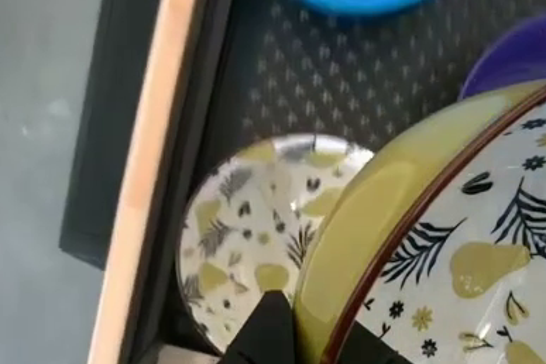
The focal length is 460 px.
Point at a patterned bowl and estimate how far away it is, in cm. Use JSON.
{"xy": [264, 201], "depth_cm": 24.8}
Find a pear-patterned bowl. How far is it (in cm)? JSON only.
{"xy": [534, 289], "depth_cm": 14.2}
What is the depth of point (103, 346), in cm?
27.4
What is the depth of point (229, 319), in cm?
23.3
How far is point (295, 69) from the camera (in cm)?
25.9
